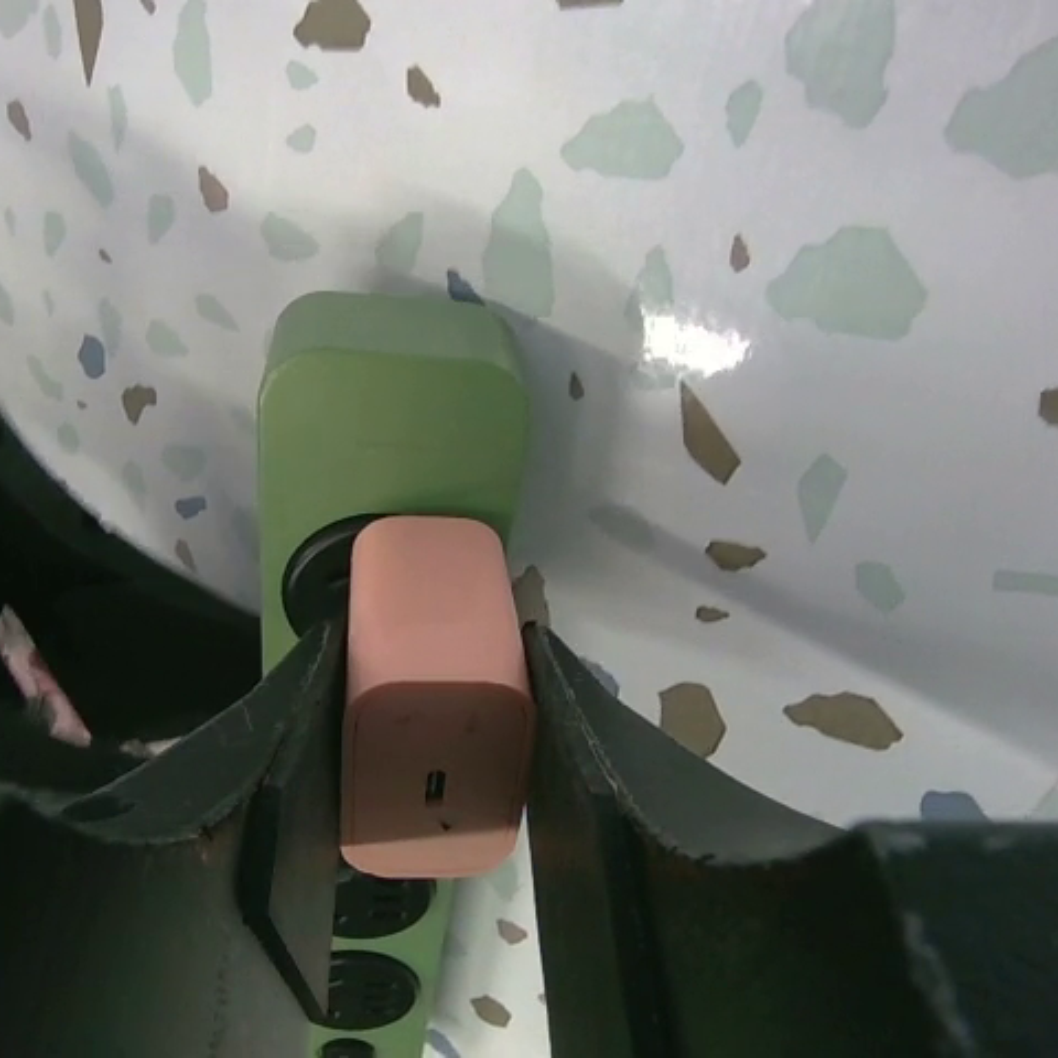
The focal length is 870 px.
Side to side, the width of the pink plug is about 1.0 inches.
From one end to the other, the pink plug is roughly 2.3 inches.
